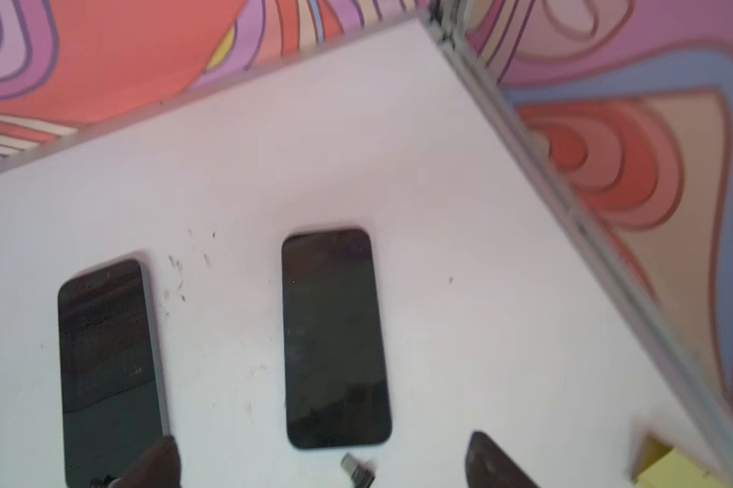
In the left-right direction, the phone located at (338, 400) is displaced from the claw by seven millimetres right.
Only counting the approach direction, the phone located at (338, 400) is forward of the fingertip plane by one hundred eighteen millimetres.
